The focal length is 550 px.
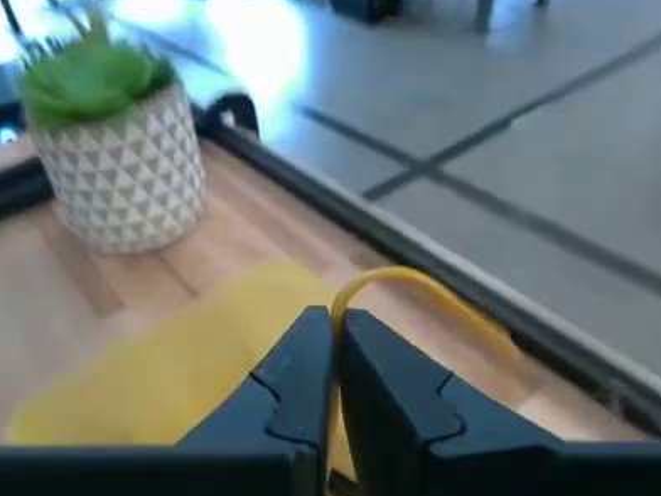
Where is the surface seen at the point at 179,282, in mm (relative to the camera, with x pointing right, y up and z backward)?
(-123, -28, -440)

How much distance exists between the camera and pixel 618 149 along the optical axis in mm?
2207

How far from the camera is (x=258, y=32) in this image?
3582 mm

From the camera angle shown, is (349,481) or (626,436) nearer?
(349,481)

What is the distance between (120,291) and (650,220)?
189.0cm

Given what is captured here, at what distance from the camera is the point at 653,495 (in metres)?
0.04

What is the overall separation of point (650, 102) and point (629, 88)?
14.6cm

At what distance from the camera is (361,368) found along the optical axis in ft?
0.28

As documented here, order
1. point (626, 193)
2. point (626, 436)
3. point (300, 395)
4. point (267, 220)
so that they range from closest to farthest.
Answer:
point (300, 395), point (626, 436), point (267, 220), point (626, 193)

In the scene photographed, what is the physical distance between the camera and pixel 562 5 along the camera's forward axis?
11.465 feet

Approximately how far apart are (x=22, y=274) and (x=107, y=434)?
0.700 ft

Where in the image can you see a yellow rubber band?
(435,284)

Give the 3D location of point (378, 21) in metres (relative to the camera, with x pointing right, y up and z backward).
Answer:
(0.307, 1.474, -3.578)

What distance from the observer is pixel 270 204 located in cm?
51.5

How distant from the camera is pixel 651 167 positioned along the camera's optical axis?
2.10 metres

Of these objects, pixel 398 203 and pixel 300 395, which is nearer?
pixel 300 395

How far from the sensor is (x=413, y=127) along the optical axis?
2.46m

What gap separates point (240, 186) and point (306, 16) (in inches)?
140.82
